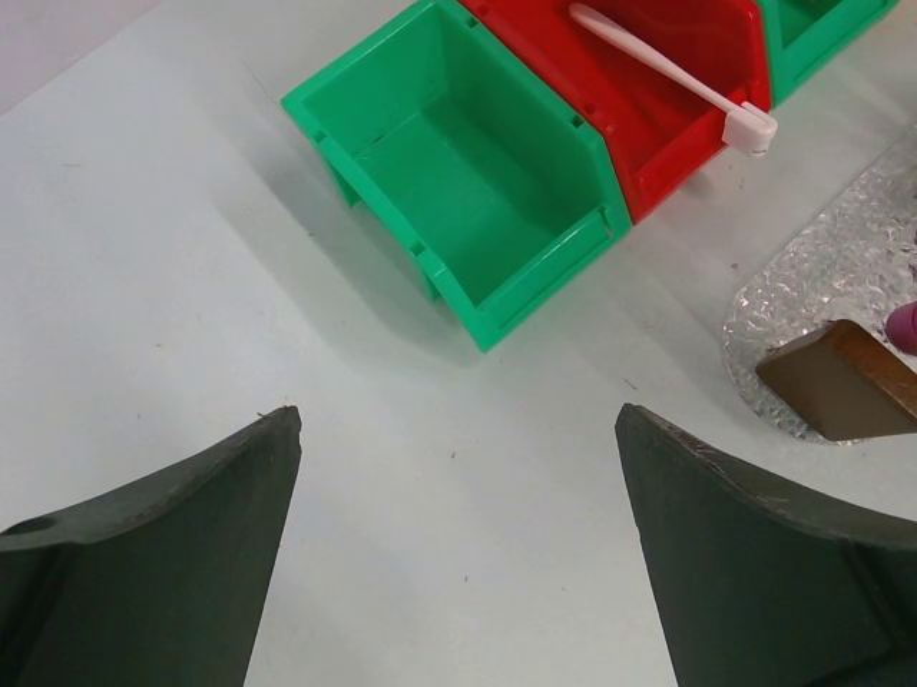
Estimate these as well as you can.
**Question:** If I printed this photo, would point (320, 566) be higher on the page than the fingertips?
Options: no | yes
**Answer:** no

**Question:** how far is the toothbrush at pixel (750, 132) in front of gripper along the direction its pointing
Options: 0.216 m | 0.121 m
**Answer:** 0.216 m

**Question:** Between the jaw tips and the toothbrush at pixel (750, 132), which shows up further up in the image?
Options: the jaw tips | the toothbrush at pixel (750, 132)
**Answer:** the toothbrush at pixel (750, 132)

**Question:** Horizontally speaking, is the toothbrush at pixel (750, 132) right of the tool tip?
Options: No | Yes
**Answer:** Yes

